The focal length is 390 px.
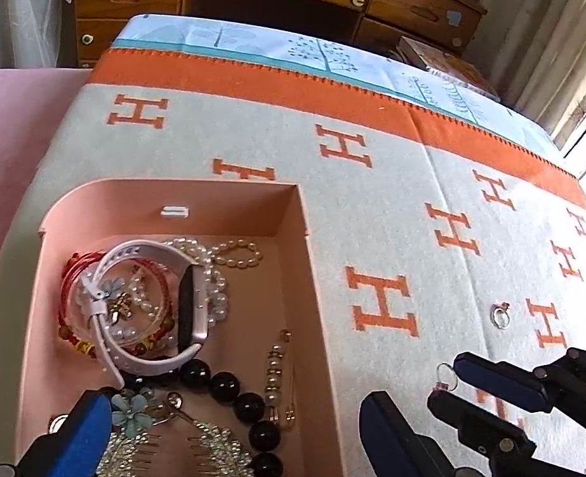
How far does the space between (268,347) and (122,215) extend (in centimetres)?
10.7

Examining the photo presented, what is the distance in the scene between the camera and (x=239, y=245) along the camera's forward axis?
231mm

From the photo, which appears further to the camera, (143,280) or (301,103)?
(301,103)

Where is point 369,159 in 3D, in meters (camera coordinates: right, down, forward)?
(0.067, -0.068, 0.329)

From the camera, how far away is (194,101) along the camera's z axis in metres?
0.32

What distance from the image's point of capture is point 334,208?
0.28 m

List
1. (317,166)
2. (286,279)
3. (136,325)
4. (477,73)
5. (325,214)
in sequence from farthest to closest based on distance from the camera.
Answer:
(477,73)
(317,166)
(325,214)
(286,279)
(136,325)

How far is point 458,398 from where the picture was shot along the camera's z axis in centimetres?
16.3

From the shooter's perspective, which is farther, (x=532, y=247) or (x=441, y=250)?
(x=532, y=247)

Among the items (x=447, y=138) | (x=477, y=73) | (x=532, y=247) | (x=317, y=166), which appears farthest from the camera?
(x=477, y=73)

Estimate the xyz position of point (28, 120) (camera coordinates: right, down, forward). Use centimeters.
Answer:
(-34.8, -17.7, 42.8)

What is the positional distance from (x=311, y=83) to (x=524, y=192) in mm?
265

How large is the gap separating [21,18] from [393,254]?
46.74 inches

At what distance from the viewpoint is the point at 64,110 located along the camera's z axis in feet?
1.49

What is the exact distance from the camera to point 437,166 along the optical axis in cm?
35.8

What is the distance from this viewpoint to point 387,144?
0.35 metres

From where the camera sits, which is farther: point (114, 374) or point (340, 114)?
point (340, 114)

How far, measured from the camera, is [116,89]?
1.006ft

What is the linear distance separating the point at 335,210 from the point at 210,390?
0.16m

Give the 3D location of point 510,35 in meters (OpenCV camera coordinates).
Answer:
(0.625, -0.581, 0.867)

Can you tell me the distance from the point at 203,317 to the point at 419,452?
114 mm

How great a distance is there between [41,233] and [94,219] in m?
0.04

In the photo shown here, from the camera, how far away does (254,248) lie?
233mm
